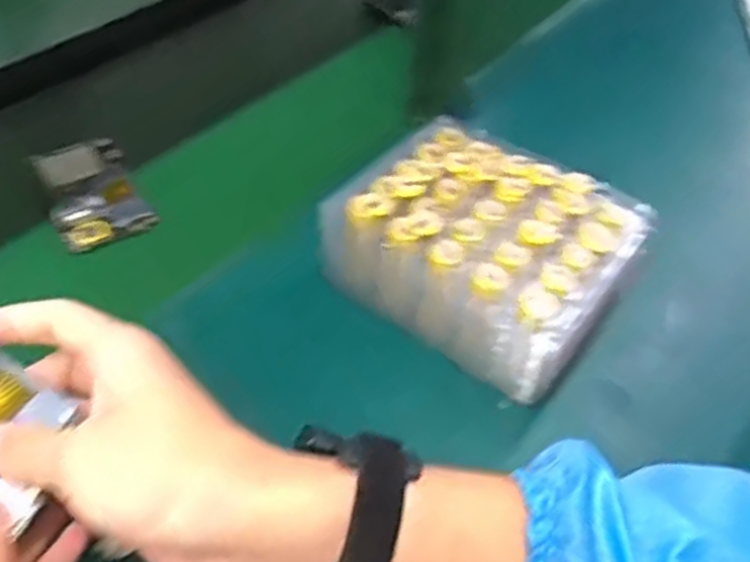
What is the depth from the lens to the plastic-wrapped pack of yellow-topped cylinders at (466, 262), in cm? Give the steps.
Edges: (334, 191), (578, 351)
True size across the line of sight ≈ 19.5 cm
Size in pixels = sqrt((578 - 334)^2 + (351 - 191)^2) = 292 px
Focal length ≈ 770 px
Distance = focal length * true size / size in pixels = 770 * 19.5 / 292 = 51.4 cm
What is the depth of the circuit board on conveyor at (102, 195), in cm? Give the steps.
Edges: (78, 142), (112, 242)
True size across the line of sight ≈ 8.3 cm
Size in pixels = sqrt((112 - 78)^2 + (242 - 142)^2) = 106 px
Distance = focal length * true size / size in pixels = 770 * 8.3 / 106 = 60.3 cm
